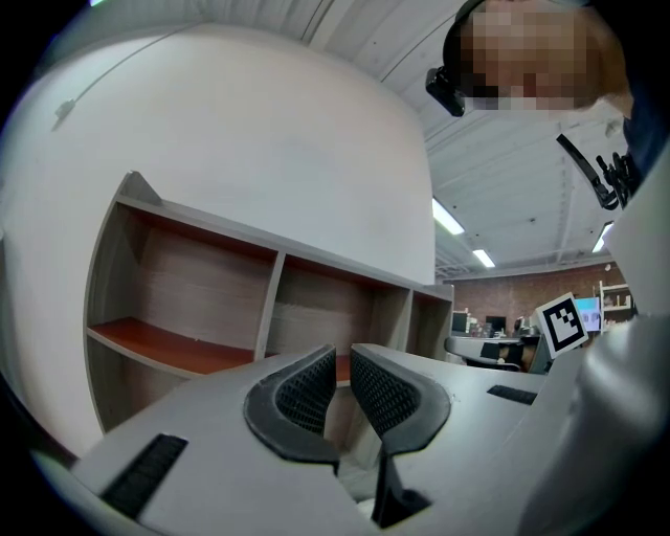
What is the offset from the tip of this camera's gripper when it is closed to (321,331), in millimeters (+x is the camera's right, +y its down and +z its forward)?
(-49, 109, 274)

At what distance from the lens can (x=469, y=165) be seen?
1338 mm

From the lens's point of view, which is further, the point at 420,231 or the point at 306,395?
the point at 420,231

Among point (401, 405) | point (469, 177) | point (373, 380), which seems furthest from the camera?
point (469, 177)

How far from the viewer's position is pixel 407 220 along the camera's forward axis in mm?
608

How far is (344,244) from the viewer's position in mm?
448

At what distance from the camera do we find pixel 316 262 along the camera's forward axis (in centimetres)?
26.4

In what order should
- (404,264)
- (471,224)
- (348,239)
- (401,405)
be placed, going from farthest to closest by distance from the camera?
(471,224)
(404,264)
(348,239)
(401,405)

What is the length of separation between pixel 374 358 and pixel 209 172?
19.13 inches

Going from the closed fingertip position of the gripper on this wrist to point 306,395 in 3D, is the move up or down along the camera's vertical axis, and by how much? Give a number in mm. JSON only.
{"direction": "down", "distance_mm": 18}

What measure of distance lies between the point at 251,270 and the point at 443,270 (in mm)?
5046

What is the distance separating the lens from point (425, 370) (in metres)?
0.065

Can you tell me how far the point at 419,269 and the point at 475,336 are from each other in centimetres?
231.9

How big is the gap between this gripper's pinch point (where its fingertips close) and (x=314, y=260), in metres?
0.169

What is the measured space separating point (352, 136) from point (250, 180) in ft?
1.478

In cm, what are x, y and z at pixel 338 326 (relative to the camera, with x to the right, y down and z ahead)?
(0.1, 15.7, 40.8)

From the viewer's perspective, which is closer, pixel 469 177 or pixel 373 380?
pixel 373 380

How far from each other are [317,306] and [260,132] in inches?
20.82

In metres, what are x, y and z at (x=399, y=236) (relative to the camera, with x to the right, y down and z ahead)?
(0.230, -0.119, 0.569)

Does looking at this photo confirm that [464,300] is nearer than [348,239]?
No

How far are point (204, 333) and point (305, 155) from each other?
53.4 cm

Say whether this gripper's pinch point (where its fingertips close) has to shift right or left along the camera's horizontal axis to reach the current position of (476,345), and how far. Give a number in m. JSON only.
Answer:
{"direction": "right", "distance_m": 0.171}

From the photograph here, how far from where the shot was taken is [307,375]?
0.076 metres

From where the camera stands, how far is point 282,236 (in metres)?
0.365

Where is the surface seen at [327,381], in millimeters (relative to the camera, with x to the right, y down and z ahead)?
(-7, 76, 92)

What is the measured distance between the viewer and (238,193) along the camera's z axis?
1.058 feet

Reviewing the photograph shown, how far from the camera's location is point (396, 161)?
0.639m
